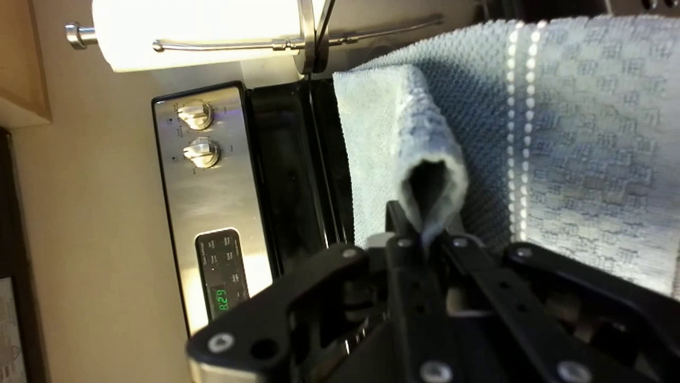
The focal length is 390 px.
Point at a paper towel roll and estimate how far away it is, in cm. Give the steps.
Position in the image: (133, 22)
Edges: (96, 35), (298, 35)
Size in the image = 298 − 96 = 202 px
True size ≈ 27.8 cm
Depth = focal length × true size ÷ size in the image = 390 × 27.8 ÷ 202 = 53.7 cm
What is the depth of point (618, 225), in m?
0.14
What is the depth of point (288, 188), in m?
0.72
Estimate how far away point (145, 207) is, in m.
0.72
